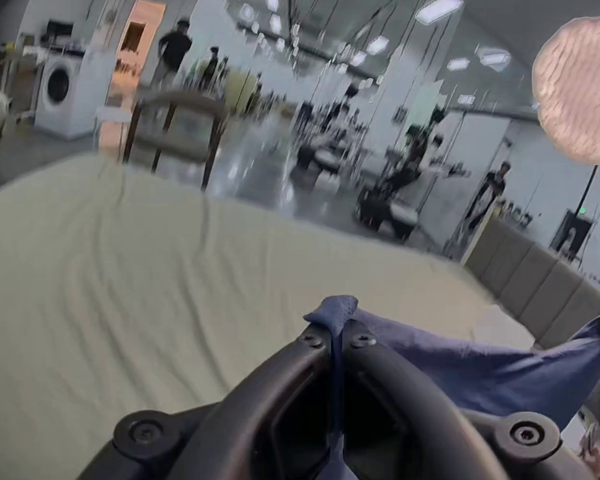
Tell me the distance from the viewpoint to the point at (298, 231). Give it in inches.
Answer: 42.2 in from the camera.
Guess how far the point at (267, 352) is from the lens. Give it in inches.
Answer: Roughly 20.7 in from the viewpoint.
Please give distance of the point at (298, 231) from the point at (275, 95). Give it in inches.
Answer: roughly 282.9 in
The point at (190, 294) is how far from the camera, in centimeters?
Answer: 58.2 cm from the camera.
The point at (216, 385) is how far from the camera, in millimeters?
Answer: Estimated at 420 mm.
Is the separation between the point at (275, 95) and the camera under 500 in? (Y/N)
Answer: Y
